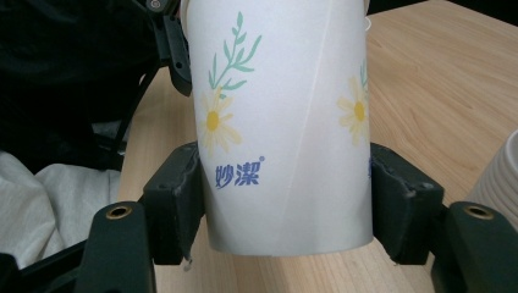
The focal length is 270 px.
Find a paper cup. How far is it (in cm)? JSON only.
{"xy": [277, 50], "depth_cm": 6.8}
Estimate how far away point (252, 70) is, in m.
0.070
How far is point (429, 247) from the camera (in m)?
0.069
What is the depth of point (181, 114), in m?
0.378
